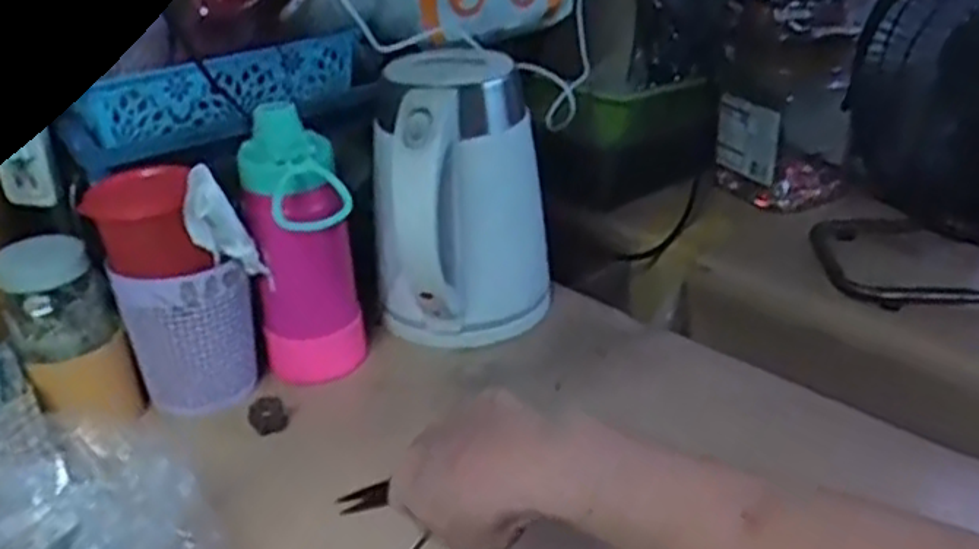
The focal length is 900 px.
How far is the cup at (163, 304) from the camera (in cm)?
64.1
